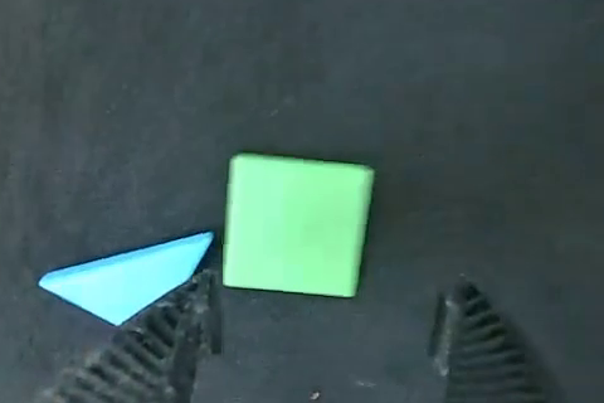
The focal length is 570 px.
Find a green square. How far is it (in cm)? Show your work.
Pixel: (300, 226)
Edges: (226, 219), (365, 231)
Size in pixels = √((365 − 226)² + (231 − 219)²) = 140 px
Physical size ≈ 3.7 cm
Depth = focal length × physical size ÷ size in pixels = 570 × 3.7 ÷ 140 = 15.1 cm
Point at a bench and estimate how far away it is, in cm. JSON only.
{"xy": [490, 48], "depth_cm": 14.7}
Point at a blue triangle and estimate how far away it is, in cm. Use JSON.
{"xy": [127, 276], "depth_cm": 15.4}
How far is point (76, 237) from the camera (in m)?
0.16
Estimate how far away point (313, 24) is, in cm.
14.5
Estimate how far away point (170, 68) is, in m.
0.15
